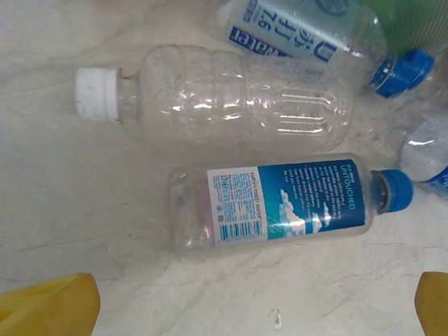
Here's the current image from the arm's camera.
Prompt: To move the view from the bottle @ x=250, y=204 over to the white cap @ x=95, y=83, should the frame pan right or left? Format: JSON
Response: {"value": "left"}

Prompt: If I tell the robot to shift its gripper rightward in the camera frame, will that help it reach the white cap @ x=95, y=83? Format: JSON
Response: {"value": "no"}

